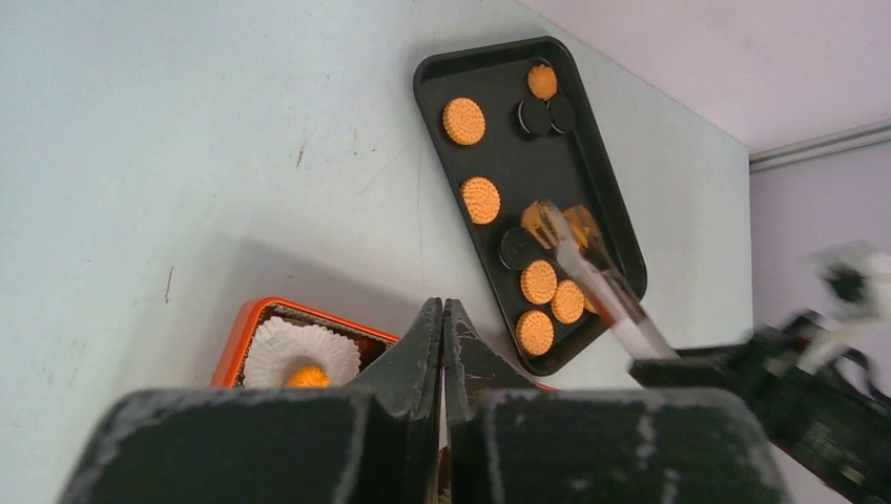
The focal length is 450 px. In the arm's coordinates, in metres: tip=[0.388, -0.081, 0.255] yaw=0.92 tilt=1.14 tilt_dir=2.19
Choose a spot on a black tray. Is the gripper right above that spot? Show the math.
Black tray: pixel (555, 168)
Where the gripper would land: (282, 319)
Offset right in the picture: about 0.305 m
Offset up in the picture: about 0.181 m
Picture right, in the arm's axes = (cos(yaw), sin(yaw)) = (cos(0.92), sin(0.92)) = (0.606, 0.796)
Picture up, in the arm's axes = (-sin(yaw), cos(yaw)) = (-0.796, 0.606)
Move = offset right * picture right + offset up * picture up = 0.305 * (0.606, 0.796) + 0.181 * (-0.796, 0.606) = (0.041, 0.352) m
Target = tip + move = (0.388, -0.081) + (0.041, 0.352) = (0.429, 0.271) m
Length of the move = sqrt(0.041^2 + 0.352^2) = 0.354 m
Lined up (within 0.02 m)? 0.354 >= 0.02, so no
